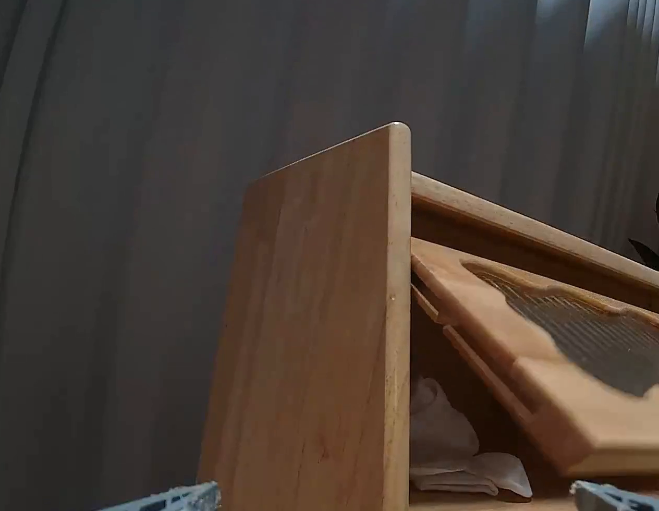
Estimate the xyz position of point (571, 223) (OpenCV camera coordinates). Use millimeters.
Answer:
(706, -112, 1442)

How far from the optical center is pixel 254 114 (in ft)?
3.60

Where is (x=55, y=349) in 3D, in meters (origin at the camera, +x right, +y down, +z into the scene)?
(-0.497, 0.158, 0.919)

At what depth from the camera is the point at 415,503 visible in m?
0.31

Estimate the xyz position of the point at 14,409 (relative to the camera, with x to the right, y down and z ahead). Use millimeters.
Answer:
(-569, 258, 881)

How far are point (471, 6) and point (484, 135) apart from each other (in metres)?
0.35

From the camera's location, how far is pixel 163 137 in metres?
1.02

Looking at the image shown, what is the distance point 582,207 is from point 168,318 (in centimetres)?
118.6

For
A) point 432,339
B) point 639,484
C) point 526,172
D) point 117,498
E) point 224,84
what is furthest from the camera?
point 526,172

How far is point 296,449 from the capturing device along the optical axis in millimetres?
297

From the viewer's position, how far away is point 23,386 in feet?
2.93

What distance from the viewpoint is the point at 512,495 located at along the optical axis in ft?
1.15

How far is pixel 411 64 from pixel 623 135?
79.9 centimetres

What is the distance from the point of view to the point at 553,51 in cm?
145.4

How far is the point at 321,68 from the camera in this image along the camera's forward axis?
3.839ft

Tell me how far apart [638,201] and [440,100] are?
84.7 cm

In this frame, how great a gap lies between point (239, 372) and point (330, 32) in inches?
37.64

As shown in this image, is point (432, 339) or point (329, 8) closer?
point (432, 339)

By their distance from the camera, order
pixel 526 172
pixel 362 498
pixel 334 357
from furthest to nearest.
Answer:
pixel 526 172 → pixel 334 357 → pixel 362 498

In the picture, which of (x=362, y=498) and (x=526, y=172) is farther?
(x=526, y=172)

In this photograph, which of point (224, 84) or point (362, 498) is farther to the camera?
point (224, 84)

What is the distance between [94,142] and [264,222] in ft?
2.16

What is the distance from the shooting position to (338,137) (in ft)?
3.85
